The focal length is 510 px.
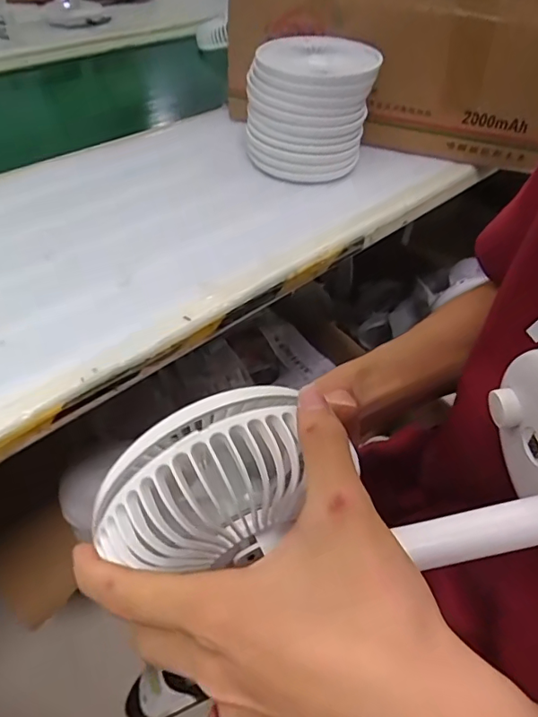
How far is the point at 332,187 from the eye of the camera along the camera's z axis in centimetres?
58.8

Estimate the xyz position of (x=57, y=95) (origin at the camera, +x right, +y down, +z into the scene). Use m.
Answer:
(-0.375, -0.467, 0.902)

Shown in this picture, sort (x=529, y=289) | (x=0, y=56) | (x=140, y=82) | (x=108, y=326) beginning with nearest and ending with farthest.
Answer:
(x=529, y=289) < (x=108, y=326) < (x=0, y=56) < (x=140, y=82)

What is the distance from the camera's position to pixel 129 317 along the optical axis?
1.388 feet

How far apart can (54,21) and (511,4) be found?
0.81m

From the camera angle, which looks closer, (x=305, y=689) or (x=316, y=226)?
(x=305, y=689)

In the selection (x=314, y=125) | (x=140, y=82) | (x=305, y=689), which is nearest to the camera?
(x=305, y=689)

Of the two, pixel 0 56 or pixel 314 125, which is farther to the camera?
pixel 0 56

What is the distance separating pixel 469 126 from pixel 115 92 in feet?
2.27

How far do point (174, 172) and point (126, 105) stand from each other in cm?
55.4

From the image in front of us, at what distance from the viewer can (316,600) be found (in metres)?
0.17

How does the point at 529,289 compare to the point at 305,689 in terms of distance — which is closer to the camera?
the point at 305,689

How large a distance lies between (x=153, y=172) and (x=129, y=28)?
0.54 meters

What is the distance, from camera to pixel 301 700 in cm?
16.7

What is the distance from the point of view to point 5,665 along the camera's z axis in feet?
2.90

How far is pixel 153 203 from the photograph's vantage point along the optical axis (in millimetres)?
537

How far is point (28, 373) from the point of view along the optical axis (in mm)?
376

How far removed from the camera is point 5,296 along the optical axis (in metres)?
0.43

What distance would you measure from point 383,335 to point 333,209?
2.357 feet

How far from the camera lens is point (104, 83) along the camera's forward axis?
939 mm

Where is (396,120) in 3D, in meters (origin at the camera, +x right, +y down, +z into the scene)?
(0.158, -0.295, 0.629)

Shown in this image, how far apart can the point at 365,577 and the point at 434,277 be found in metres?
1.08

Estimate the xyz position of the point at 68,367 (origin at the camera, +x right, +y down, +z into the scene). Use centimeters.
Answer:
(-15.0, 0.6, 38.0)
